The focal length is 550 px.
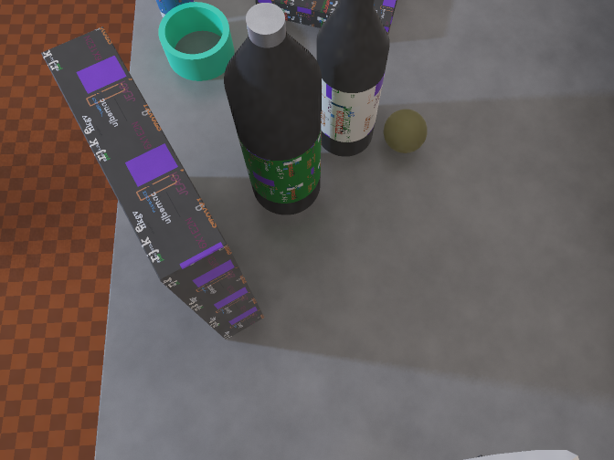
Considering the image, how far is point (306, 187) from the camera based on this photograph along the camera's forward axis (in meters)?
0.646

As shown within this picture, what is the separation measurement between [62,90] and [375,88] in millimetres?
313

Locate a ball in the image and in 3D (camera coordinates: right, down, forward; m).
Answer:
[405,130], at (0.123, -0.124, 0.683)

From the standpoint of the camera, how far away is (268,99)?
1.548 feet

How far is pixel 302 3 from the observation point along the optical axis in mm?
771

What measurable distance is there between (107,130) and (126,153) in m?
0.025

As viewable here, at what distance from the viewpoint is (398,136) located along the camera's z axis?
68.8 centimetres

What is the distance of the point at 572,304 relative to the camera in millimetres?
661

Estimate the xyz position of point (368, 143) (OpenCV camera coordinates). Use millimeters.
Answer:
(82, -115, 731)

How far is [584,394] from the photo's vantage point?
0.625 meters

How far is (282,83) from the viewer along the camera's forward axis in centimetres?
46.3

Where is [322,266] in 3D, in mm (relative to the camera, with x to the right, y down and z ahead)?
(20, 45, 683)

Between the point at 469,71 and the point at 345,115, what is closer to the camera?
the point at 345,115

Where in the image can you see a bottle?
(277, 112)

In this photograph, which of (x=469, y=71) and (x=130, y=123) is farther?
(x=469, y=71)

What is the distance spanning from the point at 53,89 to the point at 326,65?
1.532 meters

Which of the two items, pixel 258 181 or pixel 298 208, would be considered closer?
pixel 258 181

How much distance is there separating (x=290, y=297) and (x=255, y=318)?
0.175 ft

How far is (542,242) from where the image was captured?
0.688 m

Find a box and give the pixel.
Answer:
(152,183)
